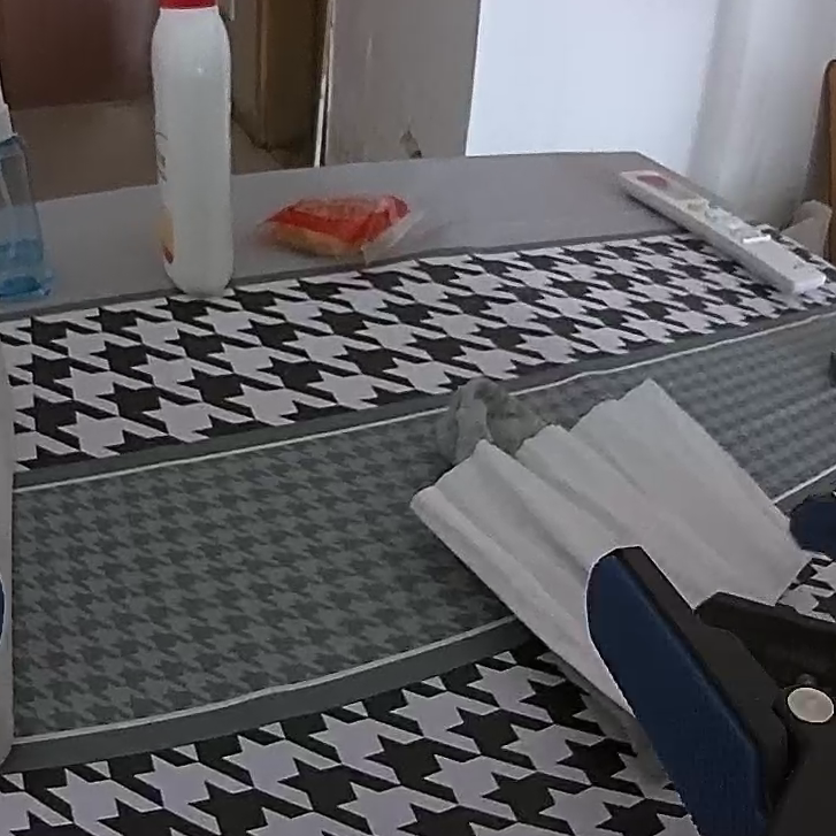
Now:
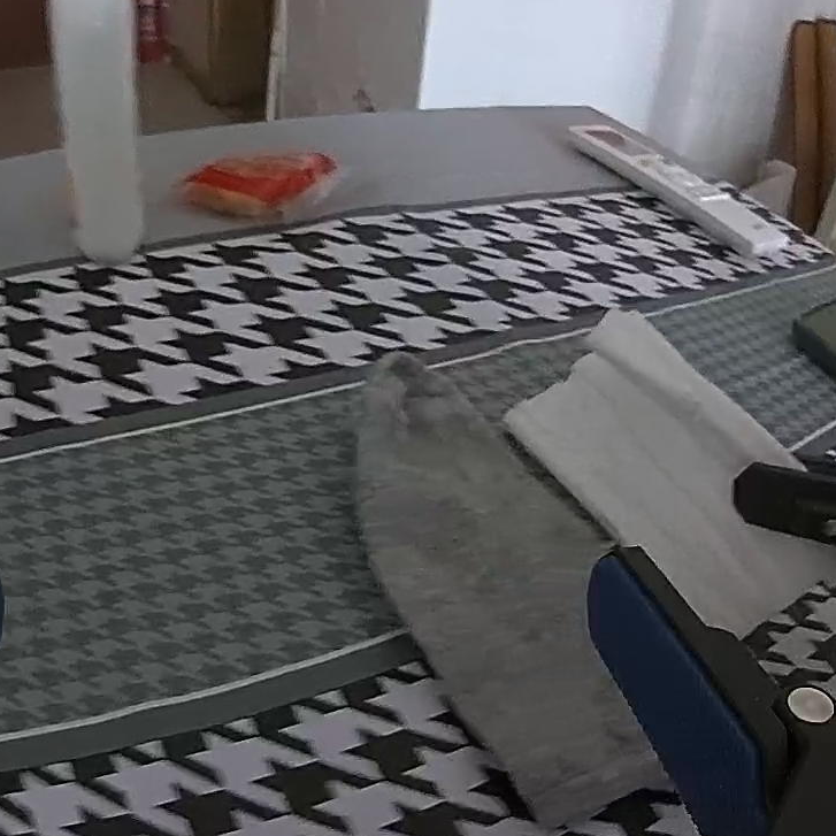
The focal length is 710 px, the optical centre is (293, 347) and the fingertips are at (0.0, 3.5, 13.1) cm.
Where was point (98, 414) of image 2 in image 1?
[204, 433]
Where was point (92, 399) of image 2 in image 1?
[197, 420]
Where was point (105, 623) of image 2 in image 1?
[224, 619]
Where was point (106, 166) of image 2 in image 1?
[201, 203]
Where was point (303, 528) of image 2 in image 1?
[402, 535]
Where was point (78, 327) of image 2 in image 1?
[177, 353]
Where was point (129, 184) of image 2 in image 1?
[222, 222]
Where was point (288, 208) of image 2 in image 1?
[367, 248]
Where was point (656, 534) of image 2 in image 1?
[709, 544]
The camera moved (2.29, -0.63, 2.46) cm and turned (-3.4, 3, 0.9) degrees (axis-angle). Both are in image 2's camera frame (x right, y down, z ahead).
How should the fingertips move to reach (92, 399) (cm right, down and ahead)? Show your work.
In image 1: (197, 420)
Lens distortion: too large to triangulate
Depth by eye: about 26.5 cm
Right of the camera: about -7.7 cm
Down from the camera: about 2.0 cm
From the fingertips = (right, down, depth) - fingertips = (-7.7, 2.0, 26.5) - (0.0, 3.5, 13.1) = (-7.7, -1.5, 13.4) cm
Between the fingers? no
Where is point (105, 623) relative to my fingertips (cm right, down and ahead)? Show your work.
In image 1: (224, 619)
Lens distortion: too large to triangulate
Depth by eye: about 18.7 cm
Right of the camera: about -5.4 cm
Down from the camera: about 7.9 cm
From the fingertips = (right, down, depth) - fingertips = (-5.4, 7.9, 18.7) - (0.0, 3.5, 13.1) = (-5.4, 4.4, 5.6) cm
Between the fingers? no
